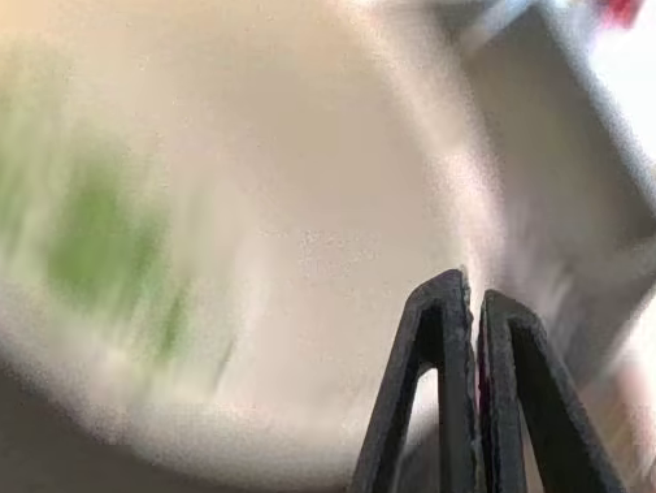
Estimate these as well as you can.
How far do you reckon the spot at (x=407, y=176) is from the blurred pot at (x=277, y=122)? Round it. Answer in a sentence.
They're about 0.07 metres apart.
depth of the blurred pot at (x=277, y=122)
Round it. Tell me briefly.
About 0.40 metres.
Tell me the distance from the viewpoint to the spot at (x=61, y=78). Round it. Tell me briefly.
About 0.39 metres from the camera.
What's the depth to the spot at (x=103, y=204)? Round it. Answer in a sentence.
The depth is 0.40 metres.
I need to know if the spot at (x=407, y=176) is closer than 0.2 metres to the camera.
No.
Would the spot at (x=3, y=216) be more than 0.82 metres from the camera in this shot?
No.
